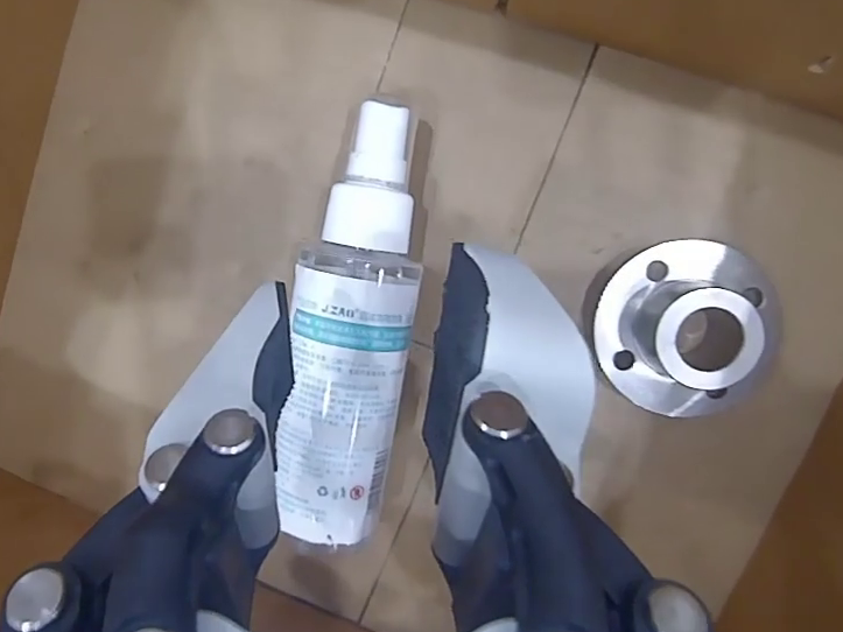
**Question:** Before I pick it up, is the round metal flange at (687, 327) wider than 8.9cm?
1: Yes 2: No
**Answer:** 2

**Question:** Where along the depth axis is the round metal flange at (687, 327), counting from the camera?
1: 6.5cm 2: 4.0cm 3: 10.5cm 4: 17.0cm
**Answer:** 4

